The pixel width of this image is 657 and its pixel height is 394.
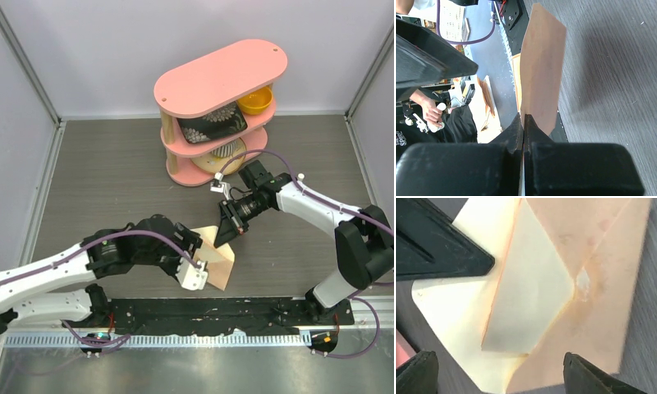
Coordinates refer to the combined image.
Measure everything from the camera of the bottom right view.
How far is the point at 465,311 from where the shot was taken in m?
0.200

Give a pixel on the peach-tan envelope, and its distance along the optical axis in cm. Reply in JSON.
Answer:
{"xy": [599, 236], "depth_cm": 22.3}

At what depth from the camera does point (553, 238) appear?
0.200 metres

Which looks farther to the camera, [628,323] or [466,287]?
[628,323]

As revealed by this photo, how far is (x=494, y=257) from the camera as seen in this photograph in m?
0.191

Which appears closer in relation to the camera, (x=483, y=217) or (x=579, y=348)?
(x=483, y=217)

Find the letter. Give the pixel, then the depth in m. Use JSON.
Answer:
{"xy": [529, 289], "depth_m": 0.203}

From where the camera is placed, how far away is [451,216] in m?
0.386

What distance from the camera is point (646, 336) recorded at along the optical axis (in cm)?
27.7

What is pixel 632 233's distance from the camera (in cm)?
24.2

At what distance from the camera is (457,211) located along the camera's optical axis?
37.9 cm

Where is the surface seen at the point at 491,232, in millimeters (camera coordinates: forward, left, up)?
(189, 22, 39)

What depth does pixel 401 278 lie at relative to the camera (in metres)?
0.182

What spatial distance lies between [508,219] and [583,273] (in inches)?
2.69

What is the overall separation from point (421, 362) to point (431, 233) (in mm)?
90

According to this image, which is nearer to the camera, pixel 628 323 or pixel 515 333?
pixel 515 333

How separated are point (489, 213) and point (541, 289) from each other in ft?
0.195

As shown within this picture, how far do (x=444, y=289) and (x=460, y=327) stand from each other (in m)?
0.027

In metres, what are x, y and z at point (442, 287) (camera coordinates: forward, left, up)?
(0.199, 0.056, 0.005)
